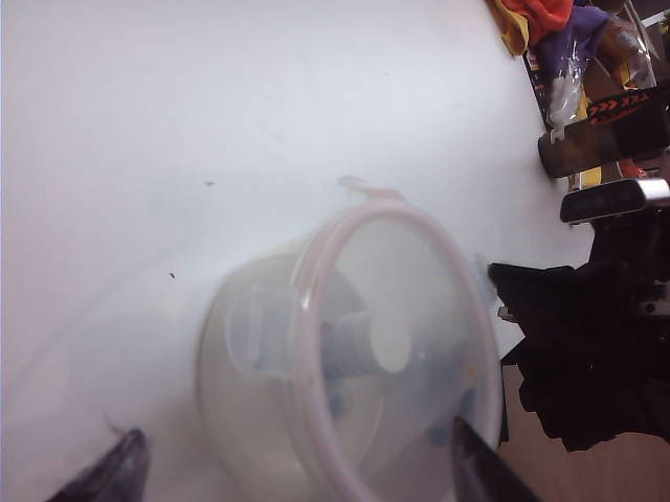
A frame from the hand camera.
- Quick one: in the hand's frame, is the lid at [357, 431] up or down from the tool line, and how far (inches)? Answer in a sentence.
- For the arm to point straight at the lid at [357, 431], its up/down shift in the tool frame is 6 inches down.
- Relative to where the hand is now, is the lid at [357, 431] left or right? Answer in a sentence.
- For alignment with the lid at [357, 431], the direction of travel is right.
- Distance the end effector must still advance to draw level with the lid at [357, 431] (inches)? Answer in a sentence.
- The forward offset of the lid at [357, 431] from the gripper's fingertips along the gripper's pointing direction is 5 inches.
